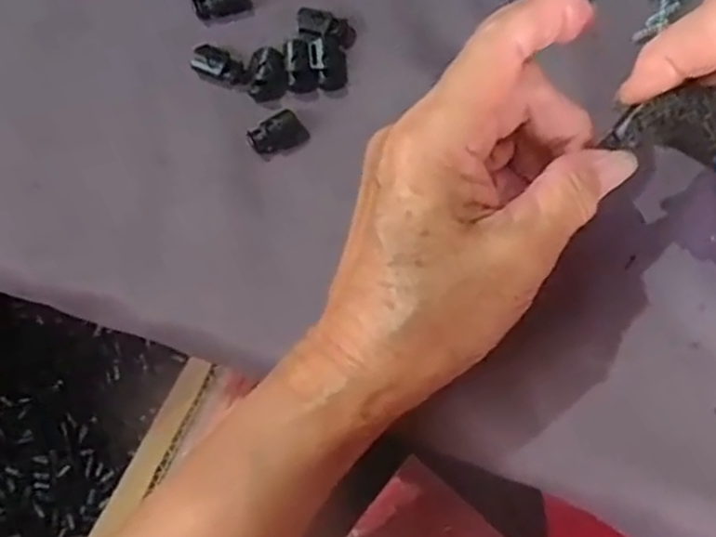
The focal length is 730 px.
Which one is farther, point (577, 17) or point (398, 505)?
point (398, 505)

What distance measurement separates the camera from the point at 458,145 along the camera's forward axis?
0.215 m

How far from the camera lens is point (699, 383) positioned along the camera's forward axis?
0.884 feet

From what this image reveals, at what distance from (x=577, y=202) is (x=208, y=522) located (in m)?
0.151

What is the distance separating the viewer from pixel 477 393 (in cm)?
26.9

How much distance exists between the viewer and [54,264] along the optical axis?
0.294 metres

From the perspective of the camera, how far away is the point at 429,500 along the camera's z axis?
1.125ft

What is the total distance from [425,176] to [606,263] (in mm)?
102

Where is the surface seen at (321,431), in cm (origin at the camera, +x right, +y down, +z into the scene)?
(-1.1, 4.9, 22.0)

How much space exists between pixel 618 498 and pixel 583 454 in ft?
0.067

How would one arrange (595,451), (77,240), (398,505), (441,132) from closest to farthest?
1. (441,132)
2. (595,451)
3. (77,240)
4. (398,505)

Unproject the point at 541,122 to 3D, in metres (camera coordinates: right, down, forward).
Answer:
(0.061, -0.049, 0.243)

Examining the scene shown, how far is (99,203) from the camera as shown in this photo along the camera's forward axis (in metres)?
0.295

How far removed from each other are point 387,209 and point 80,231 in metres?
0.142

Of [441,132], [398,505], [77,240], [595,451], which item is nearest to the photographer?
[441,132]

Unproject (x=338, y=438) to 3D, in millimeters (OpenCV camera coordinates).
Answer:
(-6, 51, 221)

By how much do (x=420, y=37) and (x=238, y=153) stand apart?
9.0cm

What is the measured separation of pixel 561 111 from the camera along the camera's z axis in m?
0.244

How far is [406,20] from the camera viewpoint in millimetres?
305

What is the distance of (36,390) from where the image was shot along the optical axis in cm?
73.8

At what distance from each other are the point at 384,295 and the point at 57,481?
61.3 centimetres

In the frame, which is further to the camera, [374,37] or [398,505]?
[398,505]
